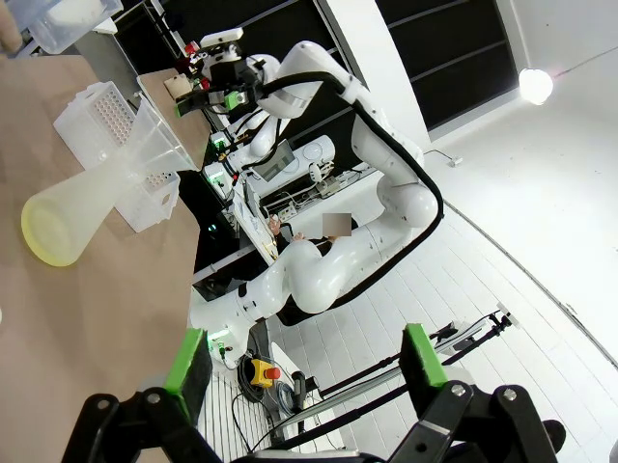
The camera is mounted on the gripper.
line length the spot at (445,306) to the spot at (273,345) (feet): 5.8
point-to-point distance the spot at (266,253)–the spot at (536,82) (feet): 8.5
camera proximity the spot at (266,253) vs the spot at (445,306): spot at (266,253)
